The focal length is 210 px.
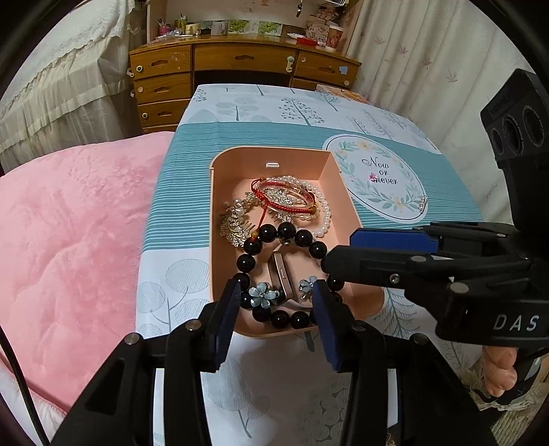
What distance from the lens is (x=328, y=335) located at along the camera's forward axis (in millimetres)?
79

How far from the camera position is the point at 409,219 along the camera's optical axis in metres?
0.256

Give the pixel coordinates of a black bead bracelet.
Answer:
(284,231)

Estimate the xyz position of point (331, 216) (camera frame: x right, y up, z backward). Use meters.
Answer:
(0.064, 0.017, -0.224)

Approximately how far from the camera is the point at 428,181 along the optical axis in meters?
0.329

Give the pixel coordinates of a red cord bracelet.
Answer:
(274, 202)

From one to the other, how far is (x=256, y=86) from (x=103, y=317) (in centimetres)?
56.2

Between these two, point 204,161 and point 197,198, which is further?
point 204,161

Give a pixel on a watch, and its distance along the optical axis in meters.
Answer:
[280,274], 0.161 meters

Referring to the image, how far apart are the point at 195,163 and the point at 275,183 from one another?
0.363 feet

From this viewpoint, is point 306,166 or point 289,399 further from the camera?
point 306,166

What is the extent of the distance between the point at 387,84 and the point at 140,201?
3.558 ft

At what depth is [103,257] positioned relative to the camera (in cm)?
28.1

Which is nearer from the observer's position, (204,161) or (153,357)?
(153,357)

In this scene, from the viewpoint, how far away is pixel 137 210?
33.9 centimetres

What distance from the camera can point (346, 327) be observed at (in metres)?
0.077

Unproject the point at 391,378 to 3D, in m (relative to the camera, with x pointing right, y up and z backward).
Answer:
(0.115, -0.141, -0.144)

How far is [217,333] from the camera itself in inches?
2.94

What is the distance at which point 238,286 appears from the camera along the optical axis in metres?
0.117

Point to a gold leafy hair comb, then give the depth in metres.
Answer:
(233,230), 0.187 metres

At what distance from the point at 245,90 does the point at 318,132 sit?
212 millimetres

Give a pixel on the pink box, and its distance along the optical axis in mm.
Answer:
[270,158], 217 mm
